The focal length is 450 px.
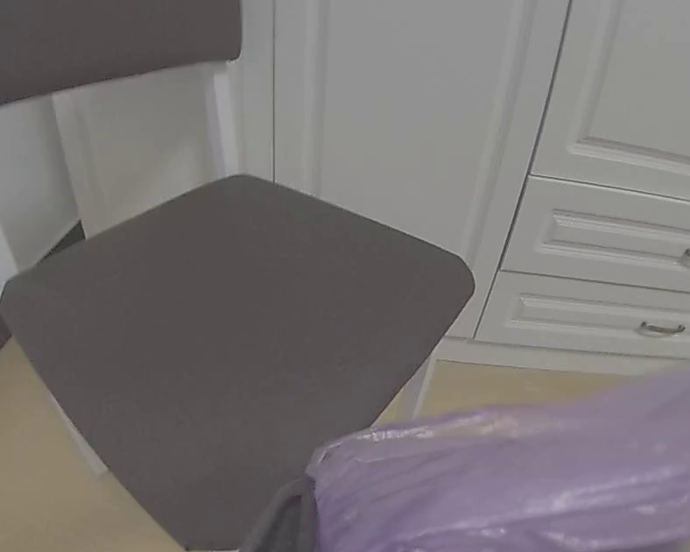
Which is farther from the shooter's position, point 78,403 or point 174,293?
point 174,293

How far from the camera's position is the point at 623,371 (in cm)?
92.6

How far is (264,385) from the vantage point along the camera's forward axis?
0.328 metres

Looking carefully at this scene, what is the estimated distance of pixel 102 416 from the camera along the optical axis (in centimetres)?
29.6

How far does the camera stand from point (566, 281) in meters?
0.789

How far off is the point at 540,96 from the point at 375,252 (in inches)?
14.19

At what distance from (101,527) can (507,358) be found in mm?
824

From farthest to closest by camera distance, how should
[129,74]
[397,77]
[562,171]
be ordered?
[562,171] → [397,77] → [129,74]

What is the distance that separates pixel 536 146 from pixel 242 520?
629mm

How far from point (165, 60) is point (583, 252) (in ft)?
2.348

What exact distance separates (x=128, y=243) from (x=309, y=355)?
0.828 ft

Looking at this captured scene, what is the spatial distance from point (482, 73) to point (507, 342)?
0.538 m

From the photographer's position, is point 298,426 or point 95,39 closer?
point 298,426

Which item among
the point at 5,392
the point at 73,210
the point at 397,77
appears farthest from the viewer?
the point at 73,210

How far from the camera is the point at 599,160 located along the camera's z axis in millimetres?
645

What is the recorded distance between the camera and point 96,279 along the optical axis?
16.18 inches

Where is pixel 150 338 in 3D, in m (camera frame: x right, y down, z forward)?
(-0.161, 0.053, 0.356)

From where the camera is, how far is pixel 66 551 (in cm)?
56.0

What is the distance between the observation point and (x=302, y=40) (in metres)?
0.582

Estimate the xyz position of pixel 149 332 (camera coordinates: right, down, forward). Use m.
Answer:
(-0.164, 0.049, 0.361)

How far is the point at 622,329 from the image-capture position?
33.49 inches

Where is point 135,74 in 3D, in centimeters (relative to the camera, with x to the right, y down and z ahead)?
(-23.2, -22.4, 44.5)

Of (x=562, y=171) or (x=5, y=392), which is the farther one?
(x=5, y=392)
